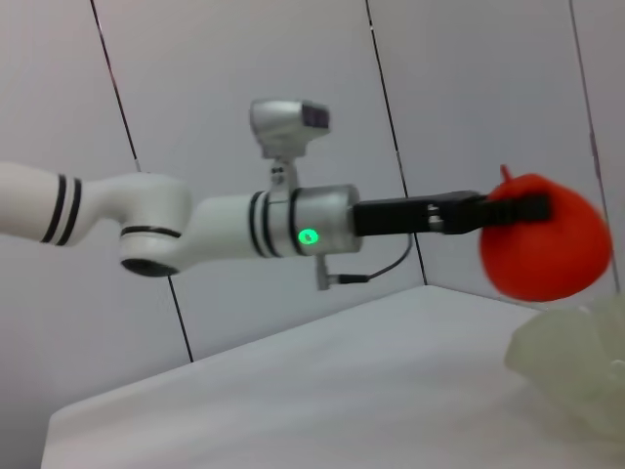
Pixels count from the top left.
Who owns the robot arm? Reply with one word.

Unknown

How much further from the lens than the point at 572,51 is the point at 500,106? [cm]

11.9 centimetres

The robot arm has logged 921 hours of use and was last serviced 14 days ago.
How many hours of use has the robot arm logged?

921 hours

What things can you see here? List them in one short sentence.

There is a robot arm with a black gripper and a mounted camera, a red rounded object, a pale translucent object, a white table and pale wall panels.

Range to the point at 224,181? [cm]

87.7 centimetres

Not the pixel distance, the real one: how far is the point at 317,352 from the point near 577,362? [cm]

34.8 centimetres

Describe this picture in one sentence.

A white robot arm holds a red rounded object in its black gripper above a white table, near a pale translucent object at the right edge.

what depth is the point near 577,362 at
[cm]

50.8 centimetres

